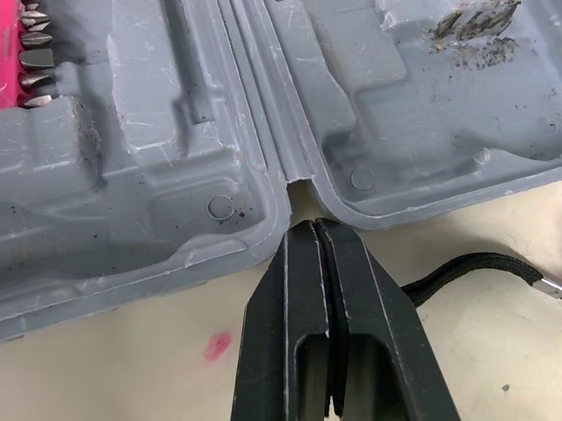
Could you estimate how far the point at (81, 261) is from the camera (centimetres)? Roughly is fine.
10 centimetres
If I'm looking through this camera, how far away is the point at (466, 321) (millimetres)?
112 millimetres
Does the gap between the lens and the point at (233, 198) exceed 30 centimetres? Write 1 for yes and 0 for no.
0
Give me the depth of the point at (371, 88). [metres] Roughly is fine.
0.12 metres
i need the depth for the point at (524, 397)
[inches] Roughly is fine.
4 inches
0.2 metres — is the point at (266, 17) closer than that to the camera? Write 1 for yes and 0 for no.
1
